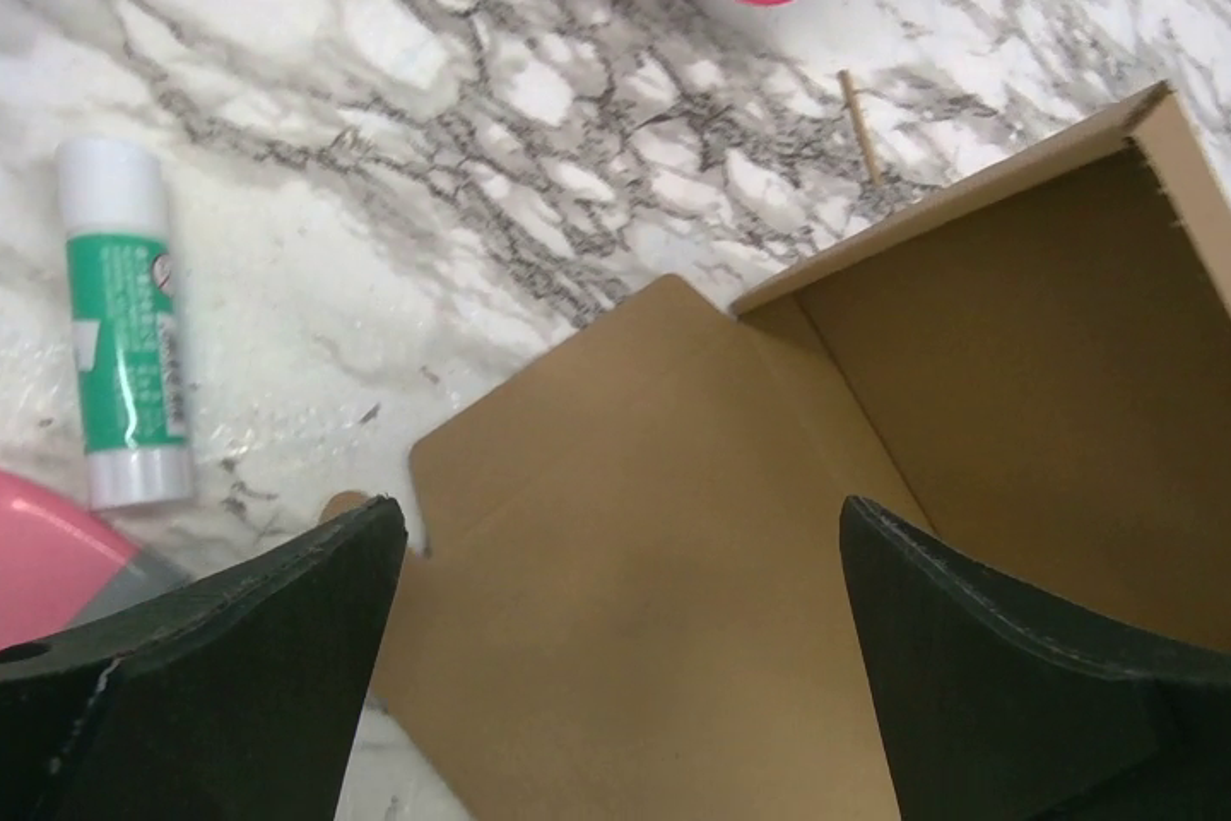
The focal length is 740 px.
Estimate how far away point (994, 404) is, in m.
0.230
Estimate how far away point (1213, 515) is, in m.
0.191
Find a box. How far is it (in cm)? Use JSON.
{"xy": [1018, 368], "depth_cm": 21.5}
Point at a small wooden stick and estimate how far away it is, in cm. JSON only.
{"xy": [847, 81], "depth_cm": 30.5}
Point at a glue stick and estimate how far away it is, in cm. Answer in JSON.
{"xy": [111, 180], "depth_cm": 16.3}
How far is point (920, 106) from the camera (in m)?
0.327
